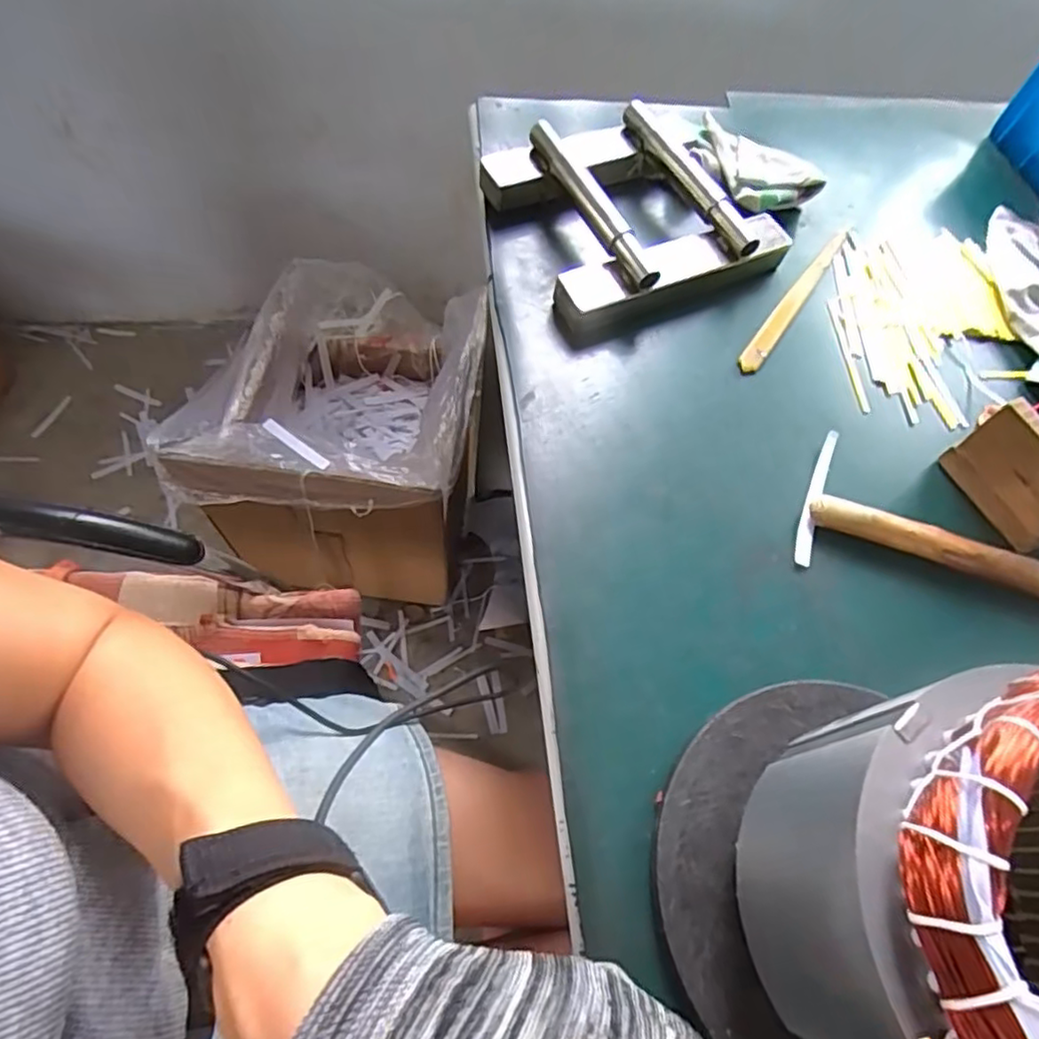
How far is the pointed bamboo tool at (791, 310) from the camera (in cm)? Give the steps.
Edge pixels: (840, 231), (741, 373)
True size across the view ≈ 14.3 cm
Size in pixels = √((840 - 741)² + (373 - 231)²) = 173 px
Focal length ≈ 630 px
Depth = focal length · true size / size in pixels = 630 · 14.3 / 173 = 52.1 cm
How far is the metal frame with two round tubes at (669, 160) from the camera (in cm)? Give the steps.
Edge pixels: (539, 118), (654, 312)
True size across the view ≈ 18.7 cm
Size in pixels = √((654 - 539)² + (312 - 118)²) = 226 px
Depth = focal length · true size / size in pixels = 630 · 18.7 / 226 = 52.1 cm
